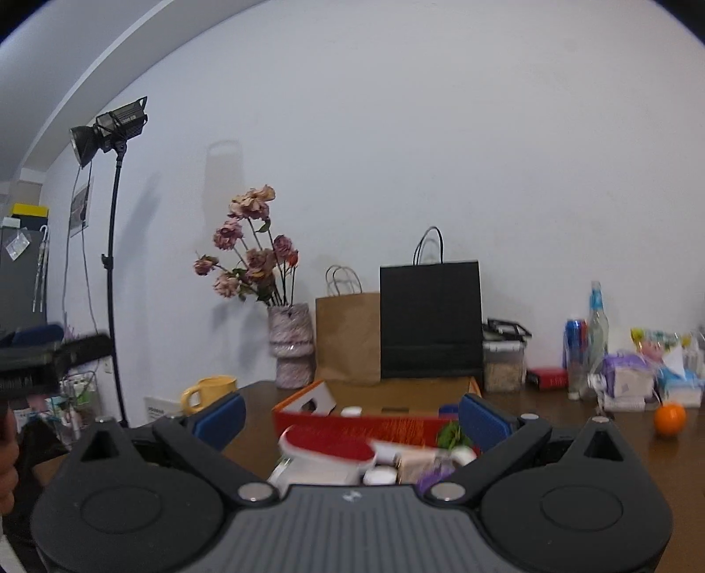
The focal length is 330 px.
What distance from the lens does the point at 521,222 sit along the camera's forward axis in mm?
782

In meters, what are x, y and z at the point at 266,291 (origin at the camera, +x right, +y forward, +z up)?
(-0.248, 0.912, 0.078)

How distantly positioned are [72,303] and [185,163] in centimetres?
136.5

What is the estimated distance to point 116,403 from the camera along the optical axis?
143.3 centimetres

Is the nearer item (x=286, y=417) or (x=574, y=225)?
(x=286, y=417)

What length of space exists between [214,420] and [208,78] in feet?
5.53

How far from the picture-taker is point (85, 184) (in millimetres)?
1519

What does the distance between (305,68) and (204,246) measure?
0.79 metres

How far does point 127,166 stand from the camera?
133.2 centimetres

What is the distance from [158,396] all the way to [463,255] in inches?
54.28

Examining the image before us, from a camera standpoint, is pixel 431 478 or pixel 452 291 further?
pixel 452 291

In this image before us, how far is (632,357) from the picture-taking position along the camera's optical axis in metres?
0.51

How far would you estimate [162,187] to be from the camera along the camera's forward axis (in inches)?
48.19

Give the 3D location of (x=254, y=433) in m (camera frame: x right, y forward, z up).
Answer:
(-0.187, 0.579, -0.217)

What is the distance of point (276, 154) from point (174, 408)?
3.666ft

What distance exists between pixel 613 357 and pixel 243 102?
148.6 cm

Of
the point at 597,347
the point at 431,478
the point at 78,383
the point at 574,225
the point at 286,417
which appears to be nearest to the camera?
the point at 431,478

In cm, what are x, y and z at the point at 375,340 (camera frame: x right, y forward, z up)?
(5.8, 85.9, -5.7)

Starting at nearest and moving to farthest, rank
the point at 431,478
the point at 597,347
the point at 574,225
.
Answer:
1. the point at 431,478
2. the point at 597,347
3. the point at 574,225

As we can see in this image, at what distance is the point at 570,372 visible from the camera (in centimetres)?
65.6

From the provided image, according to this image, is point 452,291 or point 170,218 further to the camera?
point 170,218

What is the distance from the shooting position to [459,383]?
641 mm

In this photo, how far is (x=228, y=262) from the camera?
1091 millimetres
